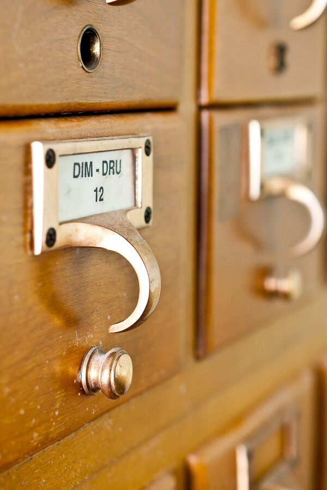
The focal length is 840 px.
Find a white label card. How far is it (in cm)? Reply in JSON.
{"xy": [96, 183], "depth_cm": 32.4}
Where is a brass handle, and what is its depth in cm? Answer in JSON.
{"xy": [127, 251], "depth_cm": 31.3}
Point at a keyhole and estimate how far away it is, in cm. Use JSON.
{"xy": [278, 57], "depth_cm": 43.9}
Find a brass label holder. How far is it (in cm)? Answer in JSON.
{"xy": [95, 208], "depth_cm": 32.4}
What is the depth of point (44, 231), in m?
0.300
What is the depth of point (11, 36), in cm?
28.7
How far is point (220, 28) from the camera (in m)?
0.396
